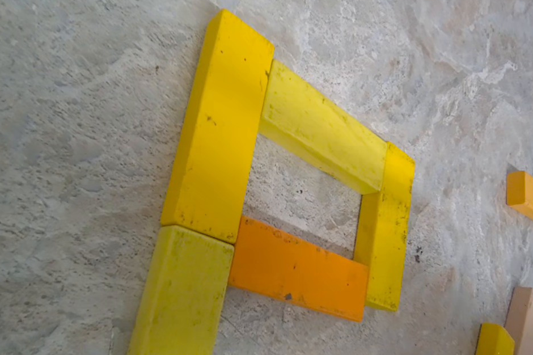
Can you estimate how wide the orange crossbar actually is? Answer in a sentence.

The breadth of the orange crossbar is about 27 millimetres.

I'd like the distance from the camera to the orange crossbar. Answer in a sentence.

The distance between the camera and the orange crossbar comes out to 170 millimetres.

